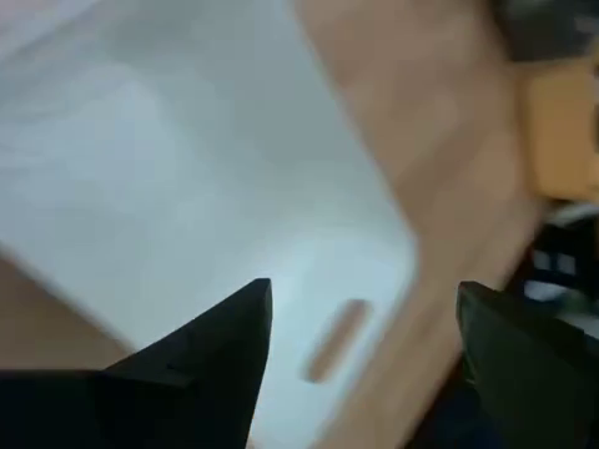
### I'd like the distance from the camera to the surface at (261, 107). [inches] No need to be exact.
10 in

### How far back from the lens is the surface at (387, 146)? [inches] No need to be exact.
14 in

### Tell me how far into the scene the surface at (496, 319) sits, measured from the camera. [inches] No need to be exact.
3 in

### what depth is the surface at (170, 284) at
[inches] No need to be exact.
9 in

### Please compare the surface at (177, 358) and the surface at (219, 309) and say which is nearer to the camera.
the surface at (177, 358)

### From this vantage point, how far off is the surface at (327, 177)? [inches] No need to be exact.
12 in

